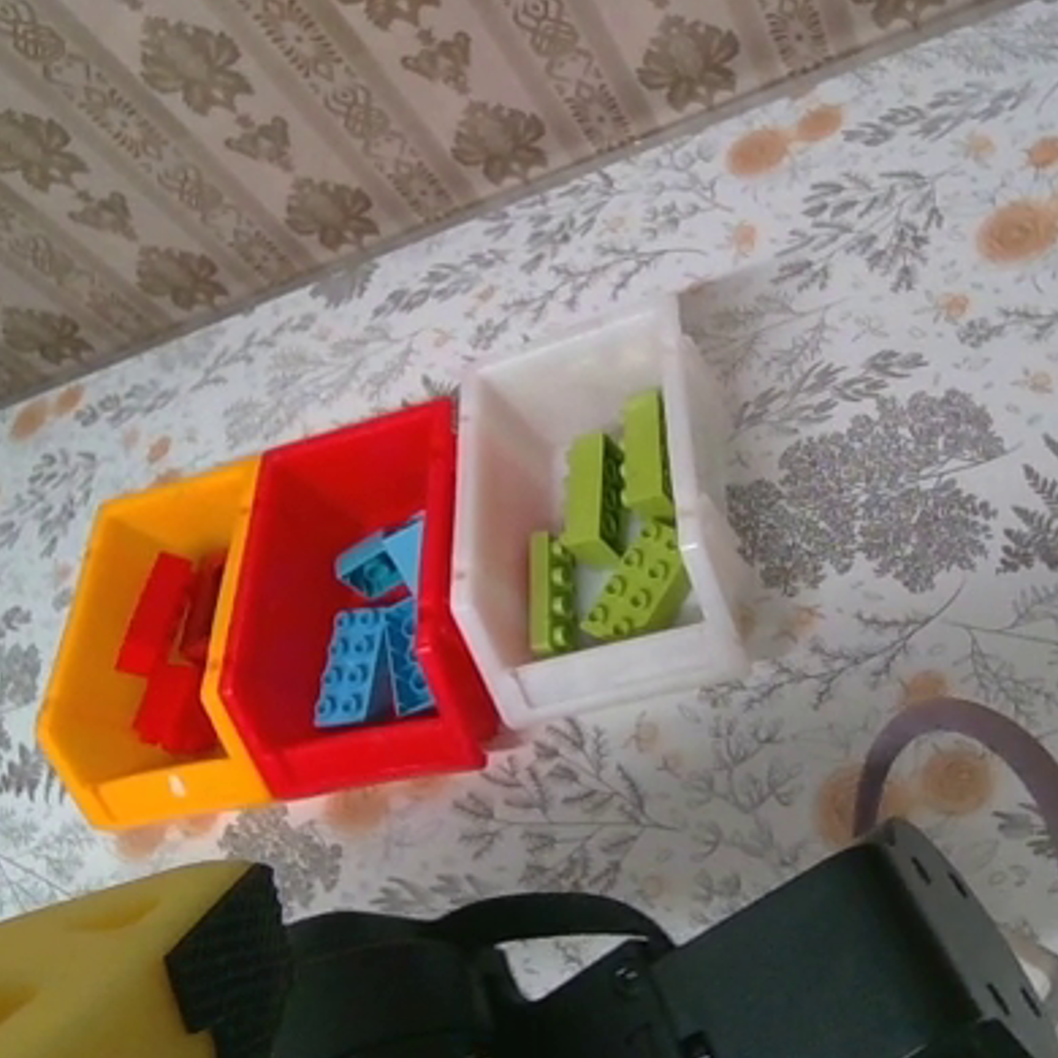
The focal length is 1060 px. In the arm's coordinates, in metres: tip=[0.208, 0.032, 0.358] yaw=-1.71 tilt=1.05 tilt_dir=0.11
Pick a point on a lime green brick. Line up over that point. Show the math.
Lime green brick: at (641, 600)
Where the gripper would land: (935, 1019)
Gap right in the picture ≈ -0.153 m
Gap up in the picture ≈ 0.208 m
Picture right, in the arm's axes = (cos(yaw), sin(yaw)) = (cos(-1.71), sin(-1.71)) = (-0.139, -0.990)
Picture up, in the arm's axes = (-sin(yaw), cos(yaw)) = (0.990, -0.139)
Move = gap right × picture right + gap up × picture up = -0.153 × (-0.139, -0.990) + 0.208 × (0.990, -0.139) = (0.227, 0.123) m
New position = tip + move = (0.208, 0.032) + (0.227, 0.123) = (0.435, 0.155) m
Distance to move = √(0.227² + 0.123²) = 0.258 m
Lined up already (within 0.02 m)? 0.258 ≥ 0.02, so no
